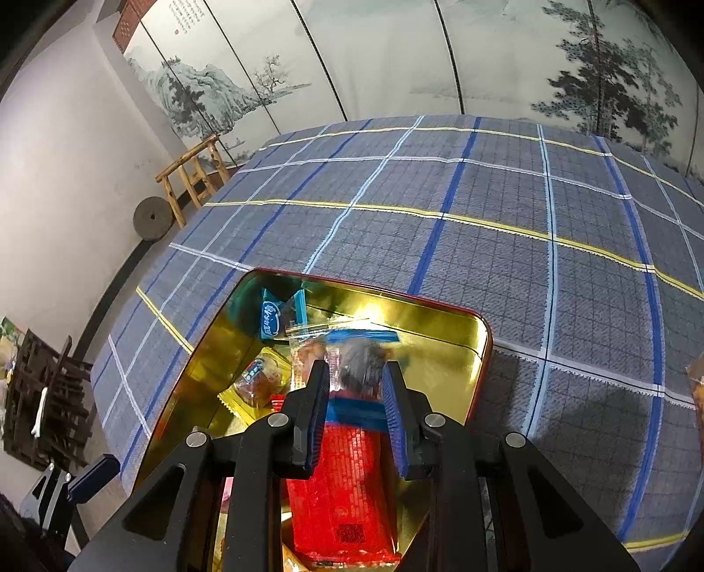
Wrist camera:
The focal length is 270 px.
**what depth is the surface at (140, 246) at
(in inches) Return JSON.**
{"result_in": 87.1}

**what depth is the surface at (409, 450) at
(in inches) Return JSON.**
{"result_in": 2.7}

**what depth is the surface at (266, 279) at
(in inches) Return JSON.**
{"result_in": 7.7}

